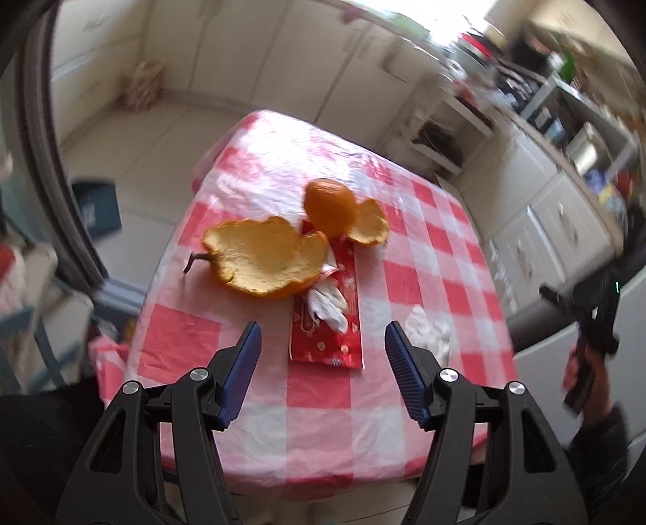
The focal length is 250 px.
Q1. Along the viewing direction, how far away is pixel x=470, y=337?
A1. Roughly 29.3 centimeters from the viewpoint.

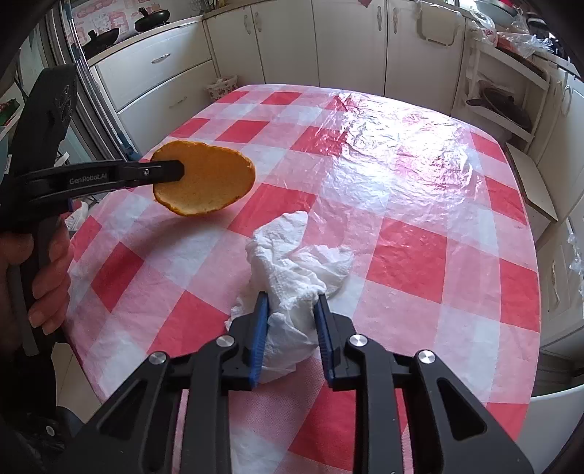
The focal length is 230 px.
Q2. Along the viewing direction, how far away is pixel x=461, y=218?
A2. Roughly 14.9 centimeters from the viewpoint.

